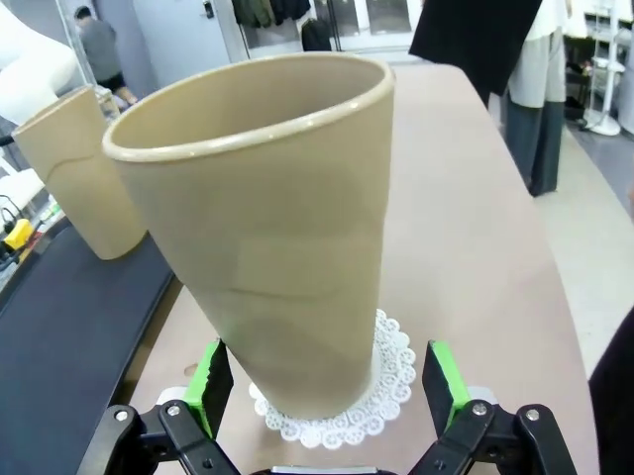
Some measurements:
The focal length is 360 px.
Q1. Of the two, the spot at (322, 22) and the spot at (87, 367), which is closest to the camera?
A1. the spot at (87, 367)

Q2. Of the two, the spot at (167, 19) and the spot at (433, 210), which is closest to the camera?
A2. the spot at (433, 210)

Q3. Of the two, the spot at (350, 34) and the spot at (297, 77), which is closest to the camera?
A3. the spot at (297, 77)

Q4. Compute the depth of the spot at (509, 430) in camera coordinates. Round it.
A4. 8 cm or so.

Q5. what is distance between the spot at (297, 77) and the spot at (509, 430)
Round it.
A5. About 13 cm apart.

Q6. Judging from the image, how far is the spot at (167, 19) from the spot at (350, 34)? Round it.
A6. Around 204 cm.

